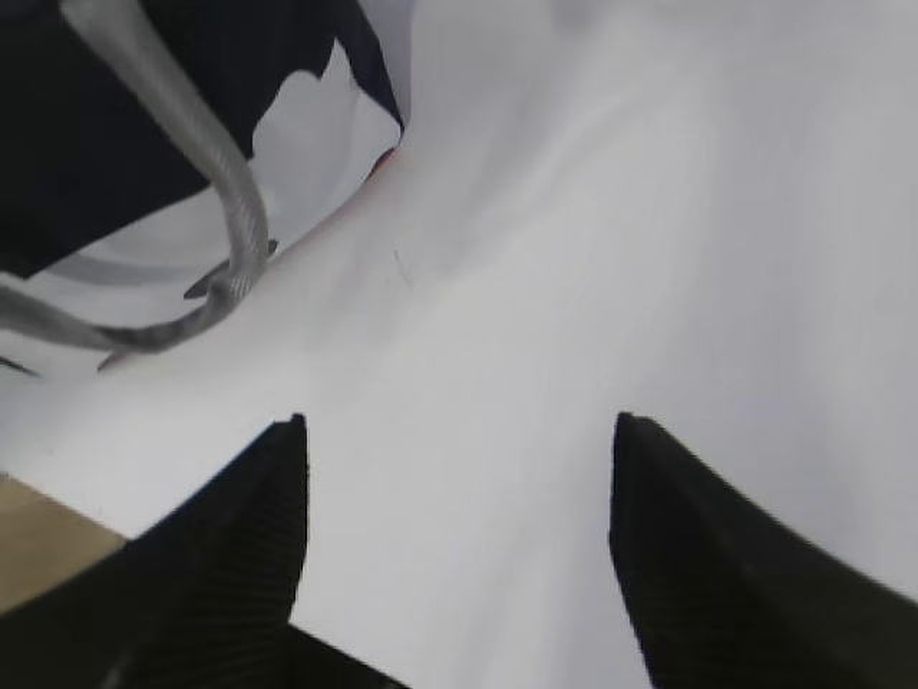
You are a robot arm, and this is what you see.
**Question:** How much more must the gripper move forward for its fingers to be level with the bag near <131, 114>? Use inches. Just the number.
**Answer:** 5.8

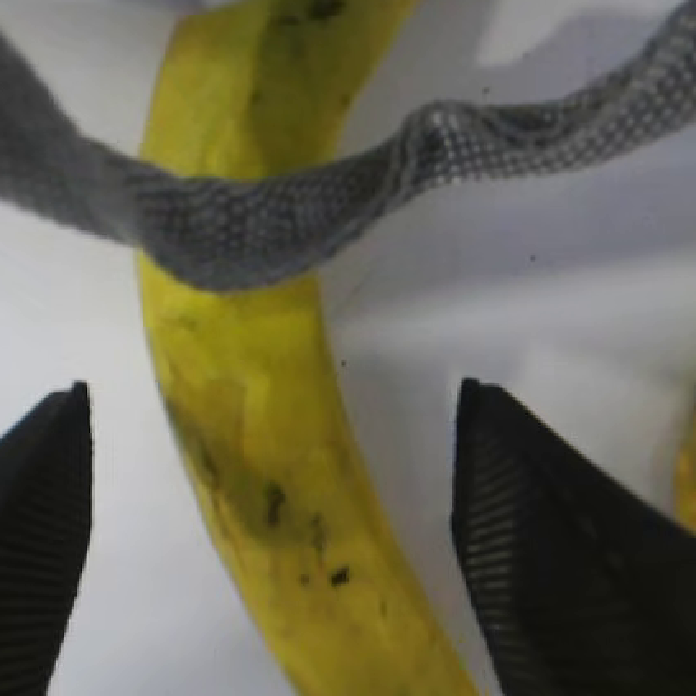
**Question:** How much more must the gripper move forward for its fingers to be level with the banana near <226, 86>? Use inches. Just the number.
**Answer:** 1.7

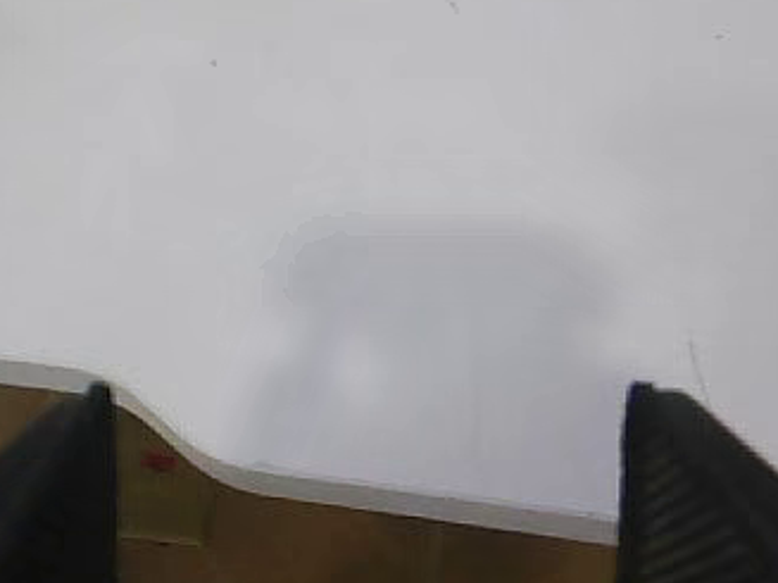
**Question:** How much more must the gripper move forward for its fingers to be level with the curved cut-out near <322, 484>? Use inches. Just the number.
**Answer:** 6.8

